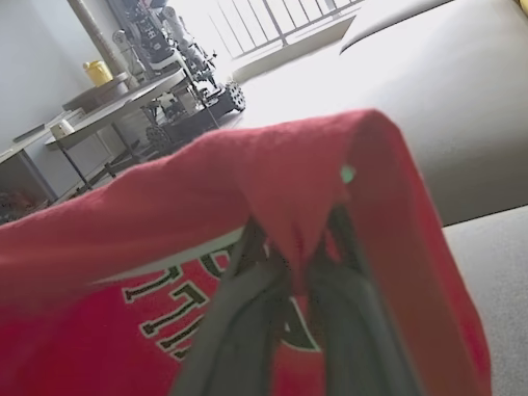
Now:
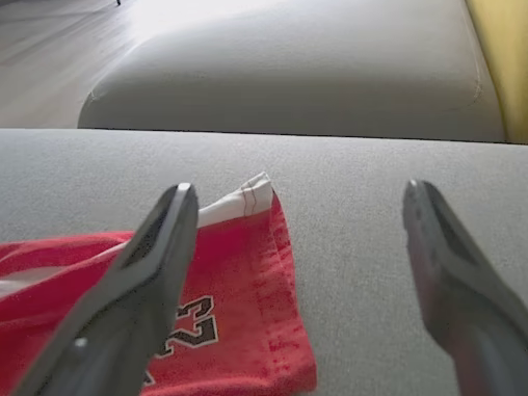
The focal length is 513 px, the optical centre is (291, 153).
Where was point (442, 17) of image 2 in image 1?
[527, 66]
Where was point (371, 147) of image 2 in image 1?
[506, 224]
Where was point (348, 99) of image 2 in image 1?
[466, 177]
